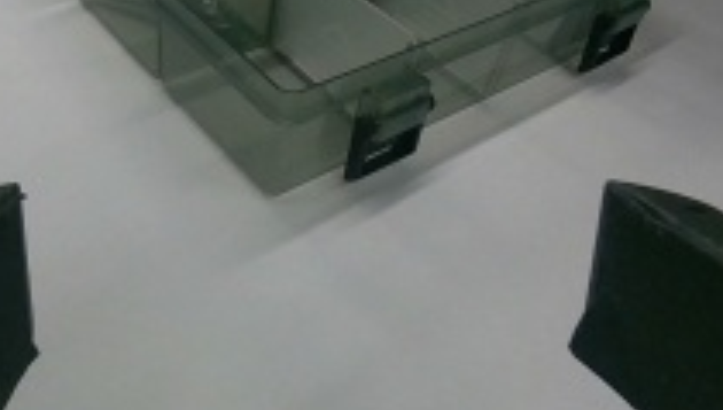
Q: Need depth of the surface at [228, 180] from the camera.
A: 22.3 centimeters
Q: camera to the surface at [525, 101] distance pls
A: 28.2 centimeters
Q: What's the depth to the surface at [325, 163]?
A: 22.5 centimeters
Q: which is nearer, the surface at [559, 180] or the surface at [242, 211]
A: the surface at [242, 211]
